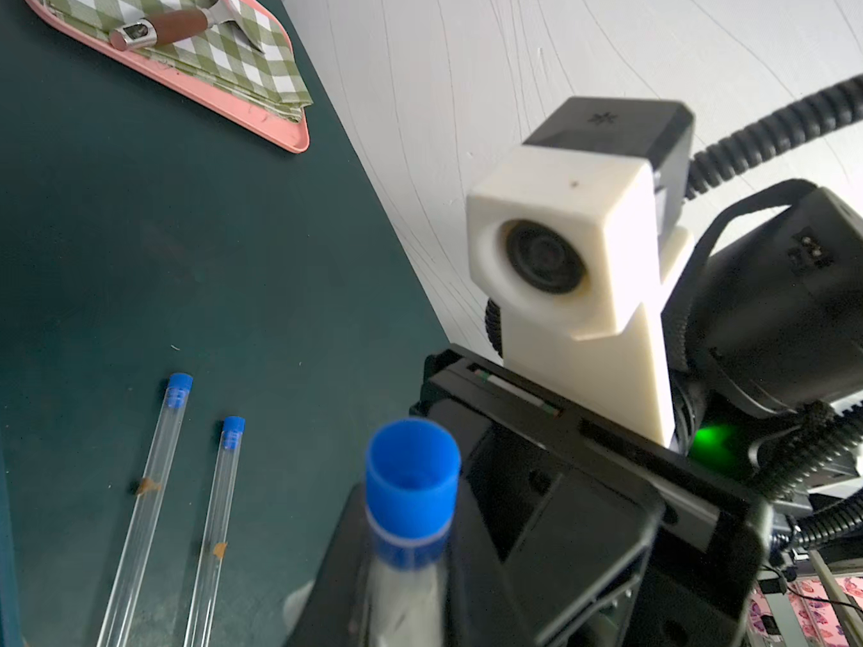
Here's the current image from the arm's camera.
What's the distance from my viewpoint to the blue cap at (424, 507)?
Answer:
7 cm.
